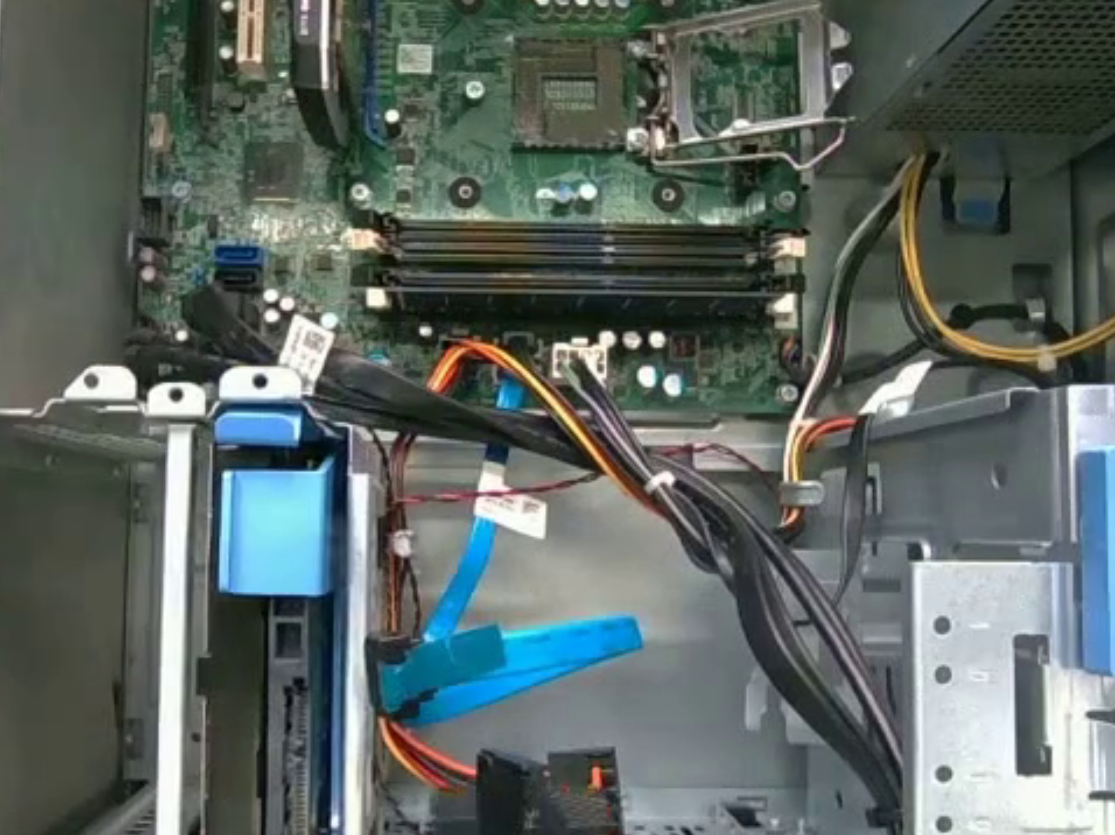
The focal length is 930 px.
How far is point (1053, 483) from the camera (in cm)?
19.7
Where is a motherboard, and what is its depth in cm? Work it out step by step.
Location: (402, 94)
Endpoints: (145, 159), (794, 159)
Size in the image = 794 − 145 = 649 px
Real size ≈ 23.5 cm
Depth = focal length × real size / size in the image = 930 × 23.5 / 649 = 33.7 cm
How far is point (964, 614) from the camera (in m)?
0.188
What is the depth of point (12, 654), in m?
0.249
